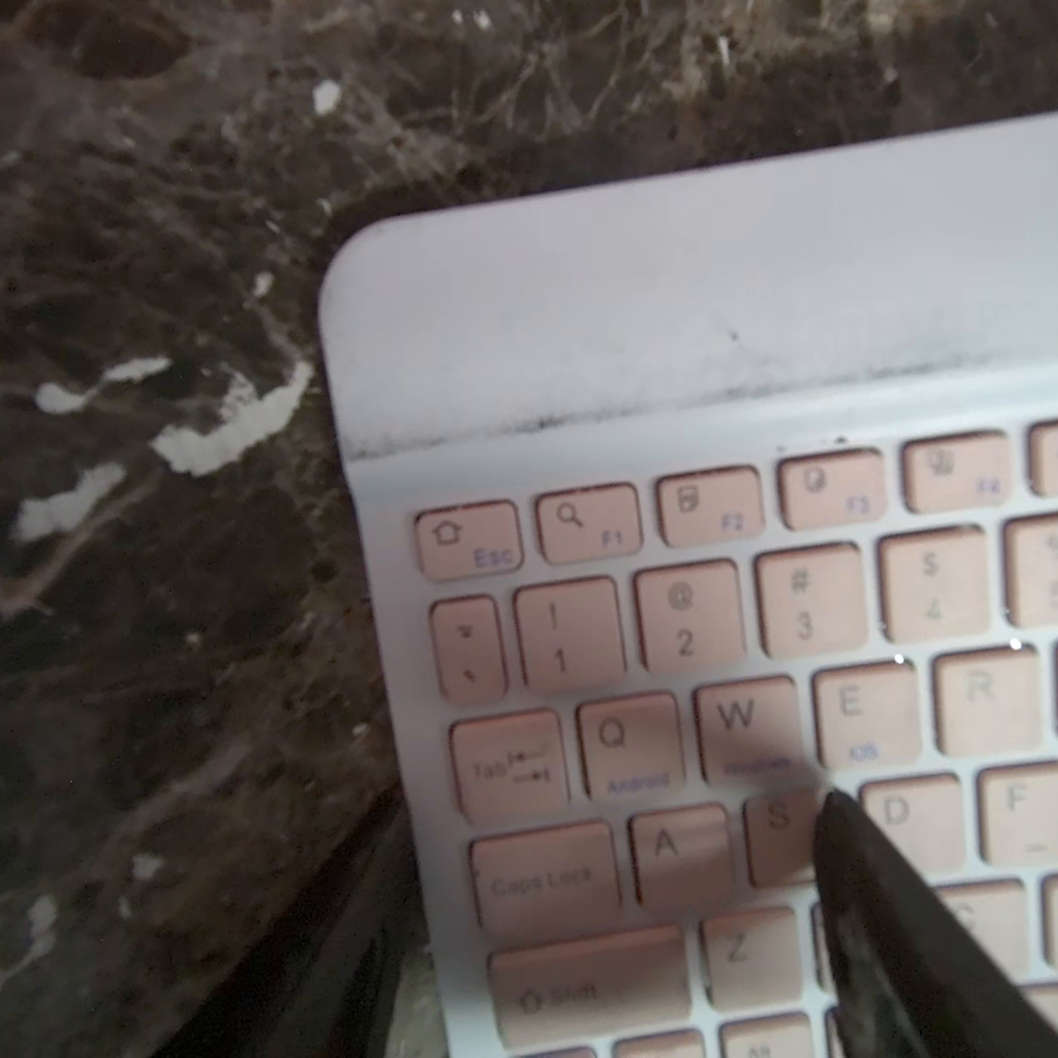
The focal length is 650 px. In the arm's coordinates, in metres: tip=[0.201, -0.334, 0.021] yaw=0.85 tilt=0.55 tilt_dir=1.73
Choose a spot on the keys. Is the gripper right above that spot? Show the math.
Keys: at (1054, 570)
Going straight down, the gripper lands at: (609, 831)
Offset right in the image ≈ 0.058 m
Offset up in the image ≈ 0.036 m
Image right, in the arm's axes = (cos(yaw), sin(yaw)) = (cos(0.85), sin(0.85)) = (0.660, 0.751)
Image up, in the arm's axes = (-sin(yaw), cos(yaw)) = (-0.751, 0.660)
Move = offset right * image right + offset up * image up = 0.058 * (0.660, 0.751) + 0.036 * (-0.751, 0.660) = (0.011, 0.067) m
Target = tip + move = (0.201, -0.334) + (0.011, 0.067) = (0.212, -0.267) m
Distance to move = sqrt(0.011^2 + 0.067^2) = 0.068 m
Lined up (within 0.02 m)? 0.068 >= 0.02, so no
